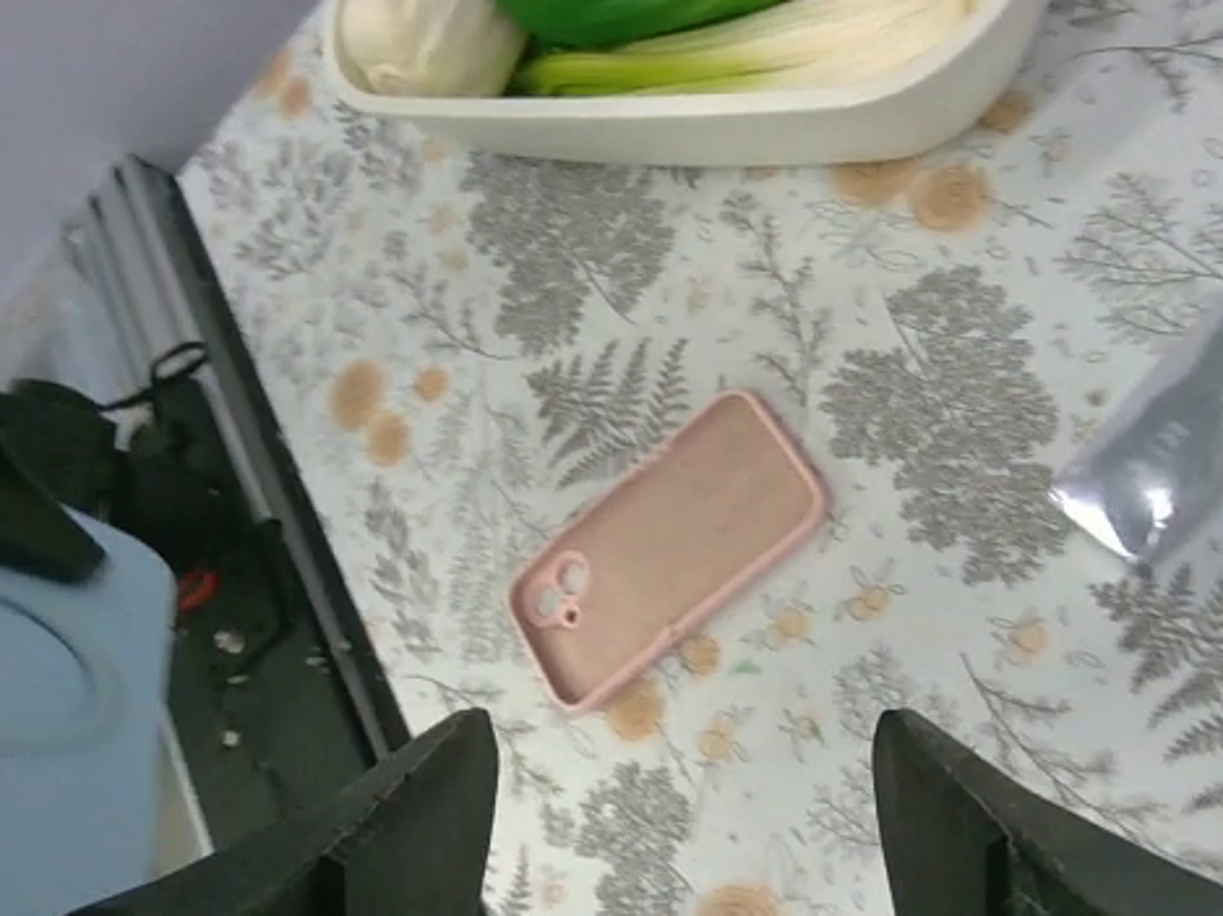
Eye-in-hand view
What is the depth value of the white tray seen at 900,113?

The camera is 0.364 metres from the white tray seen at 900,113.

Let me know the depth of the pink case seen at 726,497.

That's 0.438 metres.

